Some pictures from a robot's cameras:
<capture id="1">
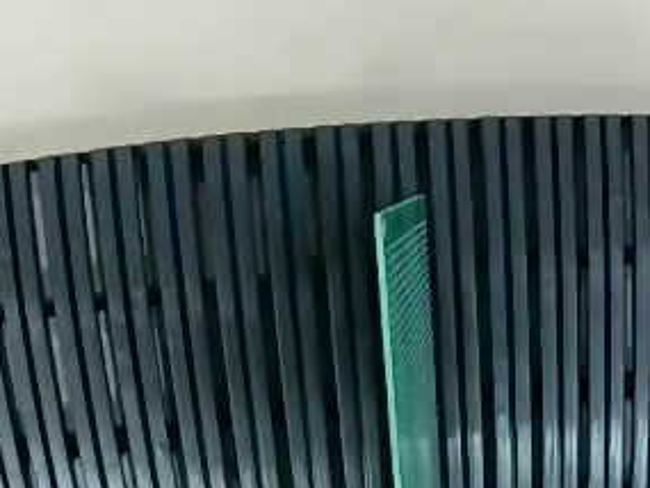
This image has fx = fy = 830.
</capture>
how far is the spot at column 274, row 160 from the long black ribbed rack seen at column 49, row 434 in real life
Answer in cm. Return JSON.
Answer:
{"value_cm": 10.4}
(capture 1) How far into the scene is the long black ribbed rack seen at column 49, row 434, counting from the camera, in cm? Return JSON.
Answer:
{"value_cm": 23.2}
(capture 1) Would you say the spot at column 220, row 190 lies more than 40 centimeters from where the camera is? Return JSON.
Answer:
{"value": false}
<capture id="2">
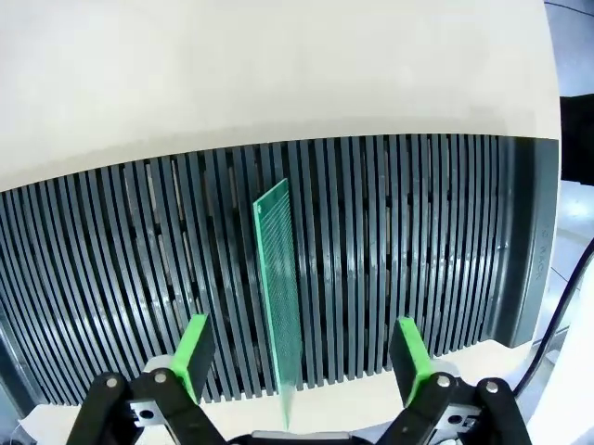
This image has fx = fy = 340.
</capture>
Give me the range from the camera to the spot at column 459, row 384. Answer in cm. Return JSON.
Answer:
{"value_cm": 9.9}
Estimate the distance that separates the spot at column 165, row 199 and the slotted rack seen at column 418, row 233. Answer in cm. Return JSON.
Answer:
{"value_cm": 16.3}
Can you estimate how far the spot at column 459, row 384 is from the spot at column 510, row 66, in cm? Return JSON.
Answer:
{"value_cm": 26.3}
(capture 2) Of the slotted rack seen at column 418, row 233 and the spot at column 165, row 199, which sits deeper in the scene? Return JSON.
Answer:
{"value": "slotted rack seen at column 418, row 233"}
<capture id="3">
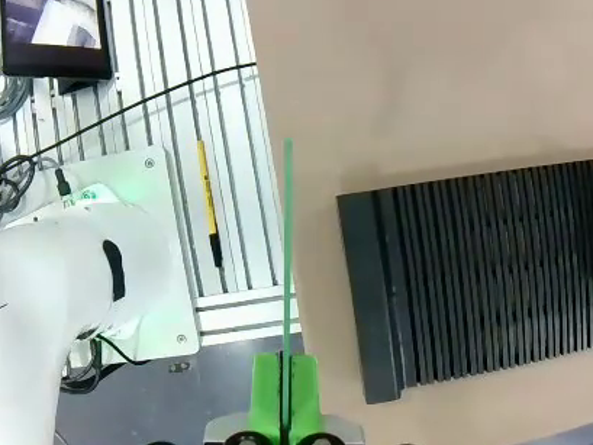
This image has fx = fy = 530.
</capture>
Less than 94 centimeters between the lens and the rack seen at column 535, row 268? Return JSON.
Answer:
{"value": true}
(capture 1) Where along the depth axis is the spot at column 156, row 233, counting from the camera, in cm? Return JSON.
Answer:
{"value_cm": 23.0}
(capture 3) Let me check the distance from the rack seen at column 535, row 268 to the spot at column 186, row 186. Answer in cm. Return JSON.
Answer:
{"value_cm": 38.9}
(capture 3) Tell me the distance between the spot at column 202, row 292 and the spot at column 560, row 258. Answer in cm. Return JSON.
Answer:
{"value_cm": 39.5}
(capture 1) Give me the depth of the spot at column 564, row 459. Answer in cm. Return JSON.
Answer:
{"value_cm": 24.6}
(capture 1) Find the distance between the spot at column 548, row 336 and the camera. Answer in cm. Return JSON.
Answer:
{"value_cm": 24.0}
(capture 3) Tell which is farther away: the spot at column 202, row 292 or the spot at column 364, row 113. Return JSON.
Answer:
{"value": "spot at column 202, row 292"}
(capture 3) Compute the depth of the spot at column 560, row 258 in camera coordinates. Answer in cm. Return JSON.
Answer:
{"value_cm": 43.5}
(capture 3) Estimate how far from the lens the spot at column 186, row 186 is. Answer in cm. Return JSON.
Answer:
{"value_cm": 59.5}
